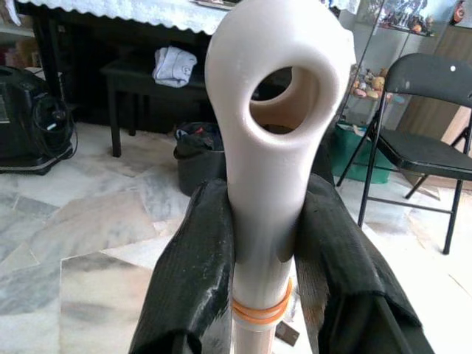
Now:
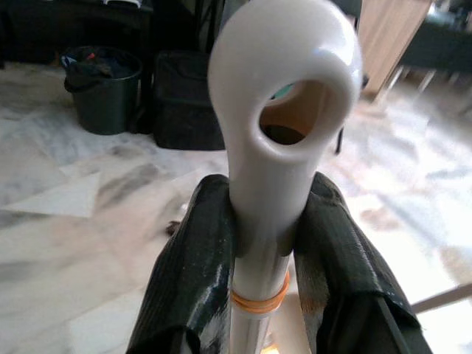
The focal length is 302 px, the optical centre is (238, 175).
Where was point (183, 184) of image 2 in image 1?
hidden
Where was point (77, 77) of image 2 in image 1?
[185, 146]
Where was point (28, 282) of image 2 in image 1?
[101, 327]
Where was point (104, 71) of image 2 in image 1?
[207, 143]
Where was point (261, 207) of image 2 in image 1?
on the gripper
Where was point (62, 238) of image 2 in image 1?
[139, 290]
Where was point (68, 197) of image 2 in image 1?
[153, 251]
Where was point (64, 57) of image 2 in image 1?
[178, 130]
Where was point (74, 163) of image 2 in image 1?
[166, 221]
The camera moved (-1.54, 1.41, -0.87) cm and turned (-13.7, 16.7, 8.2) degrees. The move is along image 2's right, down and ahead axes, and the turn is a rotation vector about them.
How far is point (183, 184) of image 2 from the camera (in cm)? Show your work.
Same point in image 1: hidden, so can't triangulate
Depth ≈ 115.4 cm
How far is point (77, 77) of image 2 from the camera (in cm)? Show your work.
Same point in image 1: (185, 146)
Lens distortion: small
Corrected for the turn = (185, 146) rotated by (13.7, -16.7, -8.2) degrees = (70, 79)
Disparity in x = 70 - 77 = -7 px, too small to triangulate
Depth ≈ 107.3 cm
